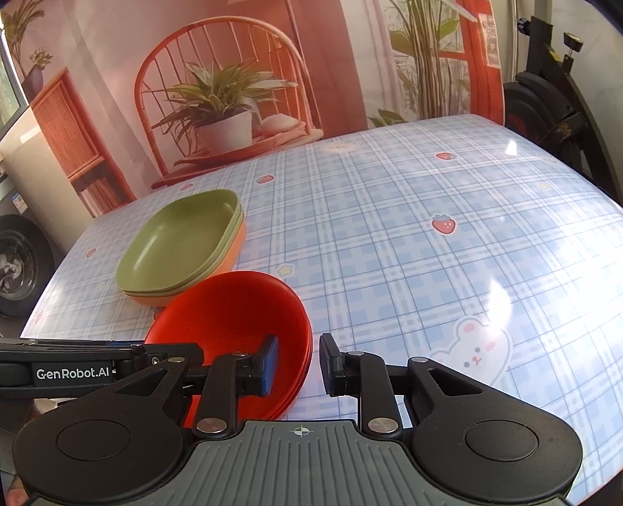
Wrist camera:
- Say the depth of the red bowls @ <230, 311>. (in mm)
- It's roughly 187 mm from the lens.
- Check: the blue checked tablecloth @ <409, 253> nearer than 500 mm to camera?
- Yep
- What's the range from the camera to the plates @ <183, 241>, in mm?
- It's roughly 327 mm from the lens.
- Taking depth into account, what's the distance between the plates @ <183, 241> and pixel <402, 39>, in mm?
- roughly 622 mm
- Pixel <278, 149> — depth, in mm?
- 658 mm or so.
- From this vantage point, how far off is pixel <380, 78>, in mm?
- Pixel <380, 78> sits about 540 mm away.
- Pixel <493, 281> vs pixel <402, 39>, which is nearer the lens?
- Pixel <493, 281> is closer to the camera.
- For pixel <365, 316> and pixel <163, 158>, which is farther from the camera?
- I think pixel <163, 158>.
